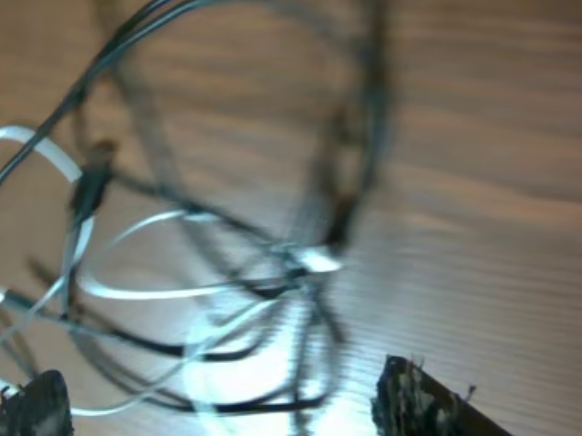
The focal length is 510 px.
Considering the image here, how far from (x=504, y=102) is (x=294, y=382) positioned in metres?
0.162

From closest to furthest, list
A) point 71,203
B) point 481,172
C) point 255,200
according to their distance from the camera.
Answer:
point 481,172, point 255,200, point 71,203

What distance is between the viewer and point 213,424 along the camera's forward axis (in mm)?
280

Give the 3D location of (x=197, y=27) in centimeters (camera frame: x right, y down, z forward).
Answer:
(-4.6, -9.3, 24.6)

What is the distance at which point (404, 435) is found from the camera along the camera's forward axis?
0.092 metres

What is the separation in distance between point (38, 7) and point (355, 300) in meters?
0.230

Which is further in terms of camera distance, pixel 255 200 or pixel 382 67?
pixel 255 200

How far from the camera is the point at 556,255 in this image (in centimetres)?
23.0

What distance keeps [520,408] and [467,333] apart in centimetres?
4.1

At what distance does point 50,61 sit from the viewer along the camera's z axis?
266 mm

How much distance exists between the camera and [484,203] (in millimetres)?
233

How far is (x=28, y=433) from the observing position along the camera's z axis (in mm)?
75

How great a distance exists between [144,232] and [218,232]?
0.043 m

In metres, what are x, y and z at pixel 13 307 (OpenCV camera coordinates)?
(-0.177, 0.057, 0.300)

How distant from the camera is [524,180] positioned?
228 millimetres

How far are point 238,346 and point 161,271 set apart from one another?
58 mm

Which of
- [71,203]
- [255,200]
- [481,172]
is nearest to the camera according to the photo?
[481,172]

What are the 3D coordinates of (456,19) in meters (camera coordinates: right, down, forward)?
(0.066, -0.082, 0.223)

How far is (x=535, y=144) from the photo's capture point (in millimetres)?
225

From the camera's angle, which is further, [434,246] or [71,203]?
[71,203]

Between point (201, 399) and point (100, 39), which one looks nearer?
point (100, 39)

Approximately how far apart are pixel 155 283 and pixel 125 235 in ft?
0.104

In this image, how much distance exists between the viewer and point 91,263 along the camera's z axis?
0.923 ft
